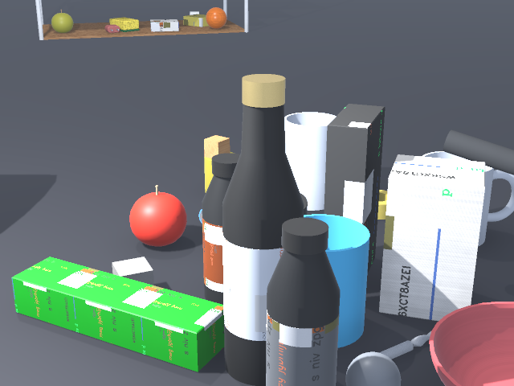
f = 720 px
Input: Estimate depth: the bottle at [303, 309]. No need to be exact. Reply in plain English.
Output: 0.45 m or so.
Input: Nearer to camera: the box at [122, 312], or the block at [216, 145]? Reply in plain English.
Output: The box, it seems.
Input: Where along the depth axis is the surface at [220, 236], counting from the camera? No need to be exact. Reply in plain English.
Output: Estimated at 0.64 m.
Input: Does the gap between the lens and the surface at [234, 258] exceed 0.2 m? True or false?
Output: true
